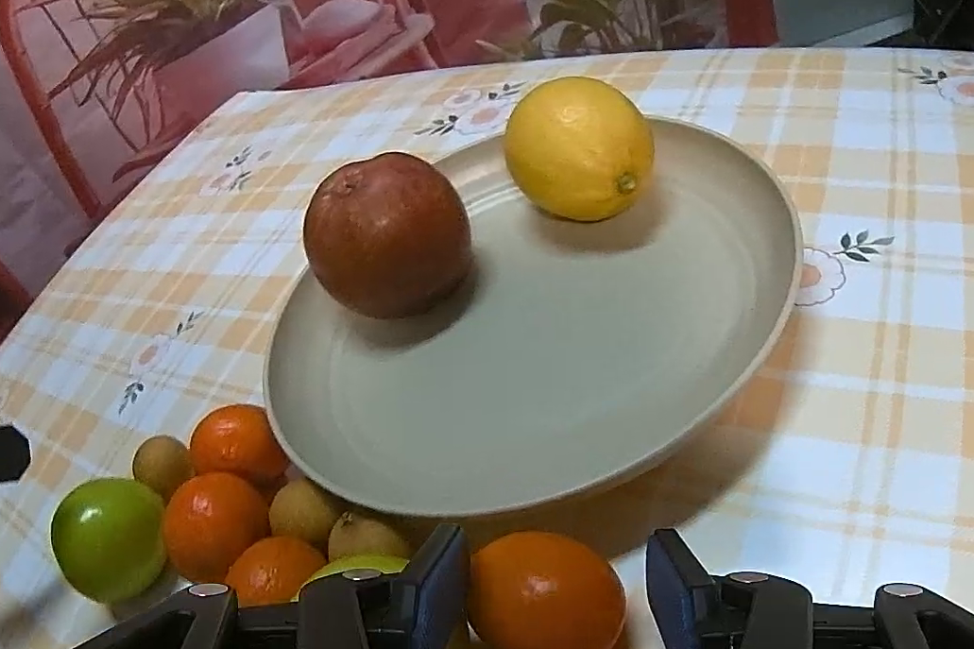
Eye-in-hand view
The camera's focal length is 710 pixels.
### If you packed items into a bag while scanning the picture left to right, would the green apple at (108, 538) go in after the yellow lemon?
no

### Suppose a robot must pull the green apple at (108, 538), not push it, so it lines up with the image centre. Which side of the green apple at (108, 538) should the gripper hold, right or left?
right

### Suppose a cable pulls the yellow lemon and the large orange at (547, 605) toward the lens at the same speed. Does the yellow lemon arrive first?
no

